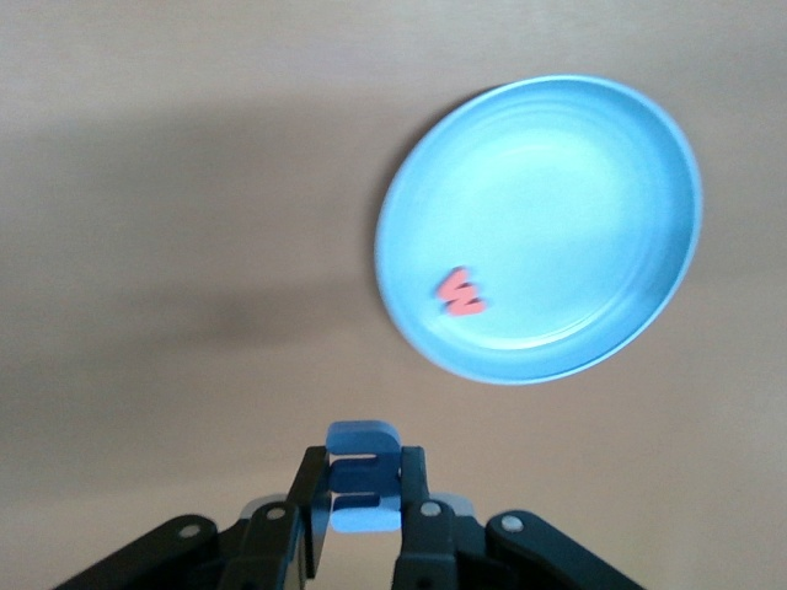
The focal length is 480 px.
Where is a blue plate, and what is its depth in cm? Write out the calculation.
Pixel: (539, 226)
Endpoints: (378, 229), (699, 229)
Apparent size = 699 - 378 = 321 px
Actual size ~ 19.6 cm
Depth = focal length * actual size / apparent size = 480 * 19.6 / 321 = 29.3 cm
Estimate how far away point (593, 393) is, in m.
0.372
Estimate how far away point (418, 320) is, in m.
0.314
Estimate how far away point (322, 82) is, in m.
0.263
